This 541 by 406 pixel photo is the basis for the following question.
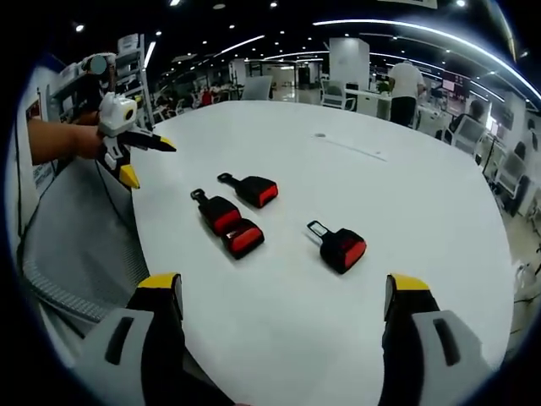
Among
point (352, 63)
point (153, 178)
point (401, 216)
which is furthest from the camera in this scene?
point (352, 63)

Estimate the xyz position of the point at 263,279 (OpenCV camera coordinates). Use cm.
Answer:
(-1.5, 9.8, 21.6)

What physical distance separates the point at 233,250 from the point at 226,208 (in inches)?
3.07

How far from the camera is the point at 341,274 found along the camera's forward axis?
21.1cm

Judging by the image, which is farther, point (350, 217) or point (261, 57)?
point (261, 57)

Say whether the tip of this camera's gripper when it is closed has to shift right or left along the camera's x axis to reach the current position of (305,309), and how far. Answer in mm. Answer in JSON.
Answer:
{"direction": "right", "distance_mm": 31}

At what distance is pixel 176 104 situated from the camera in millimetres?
4143

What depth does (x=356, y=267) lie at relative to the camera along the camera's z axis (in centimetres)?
21.7

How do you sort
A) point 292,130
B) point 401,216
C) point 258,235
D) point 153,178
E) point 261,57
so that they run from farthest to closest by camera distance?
point 261,57
point 292,130
point 153,178
point 401,216
point 258,235

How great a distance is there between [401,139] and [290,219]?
2.513ft

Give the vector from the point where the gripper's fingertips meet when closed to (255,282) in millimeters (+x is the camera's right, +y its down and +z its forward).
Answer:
(-29, 40, 87)

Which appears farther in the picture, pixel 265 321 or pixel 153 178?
pixel 153 178

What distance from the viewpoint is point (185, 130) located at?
0.891 meters

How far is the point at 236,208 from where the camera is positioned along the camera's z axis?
27.7cm

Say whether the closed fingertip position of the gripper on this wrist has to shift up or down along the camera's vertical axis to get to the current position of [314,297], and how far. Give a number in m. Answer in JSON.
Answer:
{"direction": "down", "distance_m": 0.051}

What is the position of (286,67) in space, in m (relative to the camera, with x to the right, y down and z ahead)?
(0.398, -4.985, 5.202)

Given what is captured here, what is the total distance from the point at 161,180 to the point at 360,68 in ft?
17.982

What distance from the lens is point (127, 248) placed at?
25.0cm

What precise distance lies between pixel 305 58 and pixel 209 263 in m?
7.227

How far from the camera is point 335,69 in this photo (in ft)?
13.071

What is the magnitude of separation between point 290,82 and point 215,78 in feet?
8.690

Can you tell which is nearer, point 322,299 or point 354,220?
point 322,299

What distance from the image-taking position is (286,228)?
28.5 cm

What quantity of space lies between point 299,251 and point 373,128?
857 mm

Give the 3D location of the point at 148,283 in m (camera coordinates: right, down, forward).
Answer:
(-0.076, 0.048, 0.079)

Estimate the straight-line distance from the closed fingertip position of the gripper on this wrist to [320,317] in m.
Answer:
0.094

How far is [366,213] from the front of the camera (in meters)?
0.300
